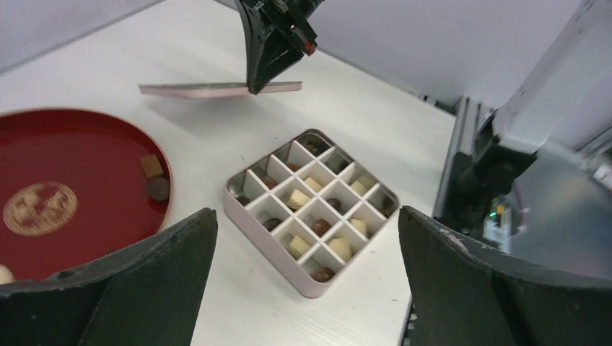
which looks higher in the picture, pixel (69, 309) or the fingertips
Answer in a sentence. The fingertips are higher in the picture.
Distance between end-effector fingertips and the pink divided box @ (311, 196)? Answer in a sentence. I'd put it at 27.0 centimetres.
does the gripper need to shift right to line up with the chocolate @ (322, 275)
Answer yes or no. yes
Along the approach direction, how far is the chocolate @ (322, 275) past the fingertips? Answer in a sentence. The chocolate @ (322, 275) is 6.4 centimetres ahead.
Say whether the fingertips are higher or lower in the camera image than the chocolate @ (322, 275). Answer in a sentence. In the camera image, the fingertips appear higher than the chocolate @ (322, 275).
